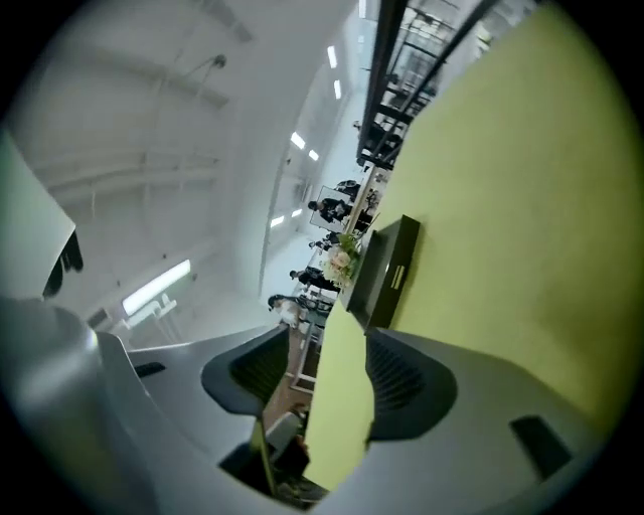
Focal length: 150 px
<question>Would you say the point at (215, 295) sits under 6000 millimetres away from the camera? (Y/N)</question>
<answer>Y.</answer>
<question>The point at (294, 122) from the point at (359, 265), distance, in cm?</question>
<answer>263.1 centimetres.</answer>
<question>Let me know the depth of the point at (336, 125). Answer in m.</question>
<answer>4.246 metres.</answer>
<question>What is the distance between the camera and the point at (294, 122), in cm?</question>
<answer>189.8 centimetres.</answer>
